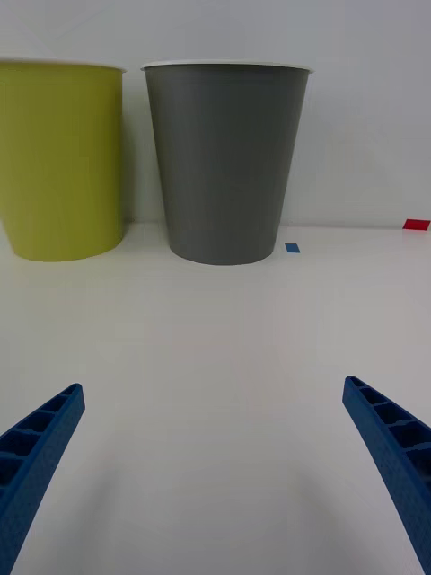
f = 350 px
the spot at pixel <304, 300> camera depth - 15.3 inches
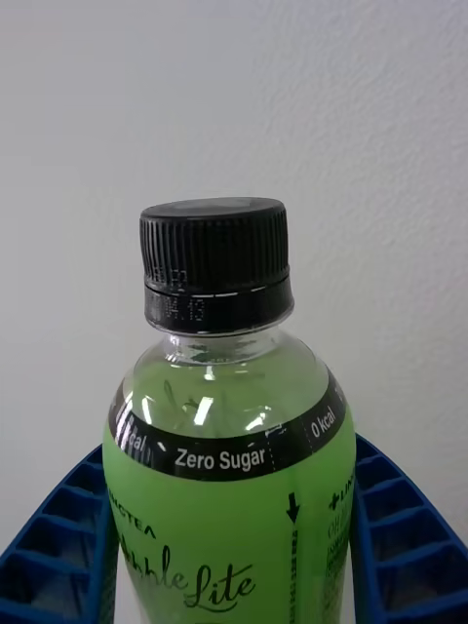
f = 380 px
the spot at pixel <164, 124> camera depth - 11.9 inches
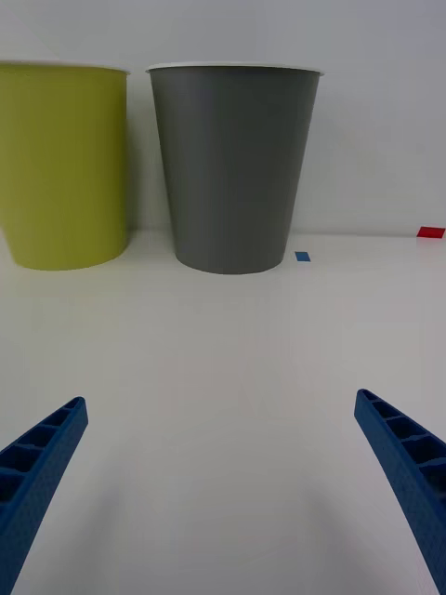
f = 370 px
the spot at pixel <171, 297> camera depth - 16.2 inches
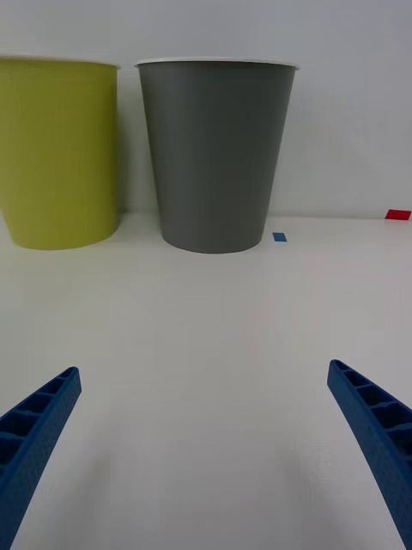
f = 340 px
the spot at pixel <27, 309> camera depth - 13.3 inches
